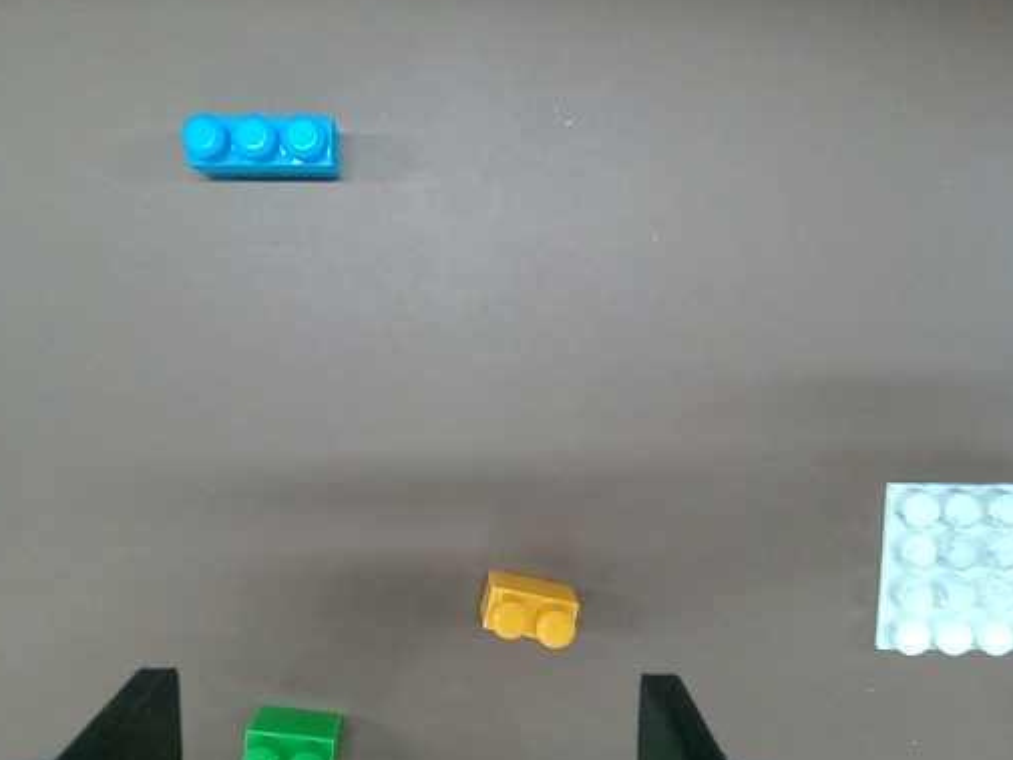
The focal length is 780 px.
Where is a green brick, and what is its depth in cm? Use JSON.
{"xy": [292, 742], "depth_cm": 53.7}
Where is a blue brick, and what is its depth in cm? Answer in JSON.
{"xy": [252, 145], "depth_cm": 48.9}
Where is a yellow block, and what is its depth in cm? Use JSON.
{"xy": [521, 606], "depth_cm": 52.9}
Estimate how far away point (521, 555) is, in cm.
57.0
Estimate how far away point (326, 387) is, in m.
0.555
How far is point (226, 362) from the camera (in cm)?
55.1
